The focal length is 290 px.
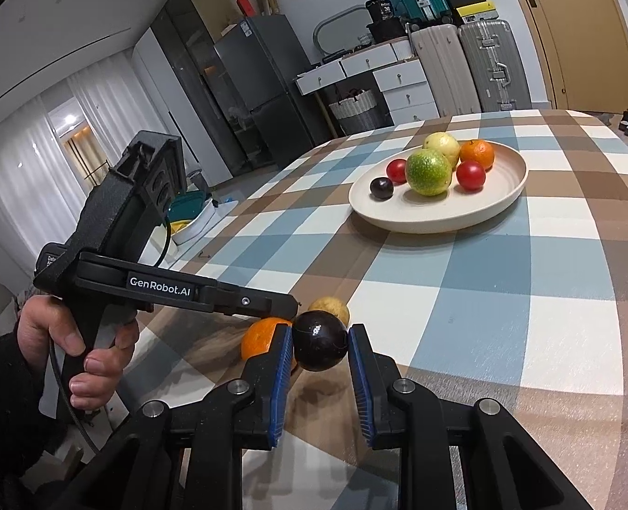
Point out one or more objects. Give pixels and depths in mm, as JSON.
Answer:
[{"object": "dark plum", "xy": [320, 341], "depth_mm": 122}]

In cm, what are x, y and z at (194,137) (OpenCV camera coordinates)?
(-153.3, -152.0, 320.6)

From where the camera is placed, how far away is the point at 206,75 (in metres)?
2.514

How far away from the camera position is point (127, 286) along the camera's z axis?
13.4cm

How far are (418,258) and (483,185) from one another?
0.429ft

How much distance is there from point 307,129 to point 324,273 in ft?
7.725

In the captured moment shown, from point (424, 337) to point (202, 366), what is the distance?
0.189 metres

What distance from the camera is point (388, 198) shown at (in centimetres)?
32.8

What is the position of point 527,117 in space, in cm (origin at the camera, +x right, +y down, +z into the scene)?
(40.6, -26.8, 38.4)

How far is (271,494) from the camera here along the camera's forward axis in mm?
117

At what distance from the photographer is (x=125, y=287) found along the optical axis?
0.441 feet

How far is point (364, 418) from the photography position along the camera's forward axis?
0.075 meters

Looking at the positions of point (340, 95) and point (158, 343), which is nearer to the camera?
point (158, 343)

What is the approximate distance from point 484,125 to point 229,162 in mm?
3296

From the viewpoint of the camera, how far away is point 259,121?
8.337ft

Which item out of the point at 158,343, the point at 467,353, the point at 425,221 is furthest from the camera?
the point at 158,343

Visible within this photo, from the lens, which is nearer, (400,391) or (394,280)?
(400,391)

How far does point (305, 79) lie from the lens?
6.653ft
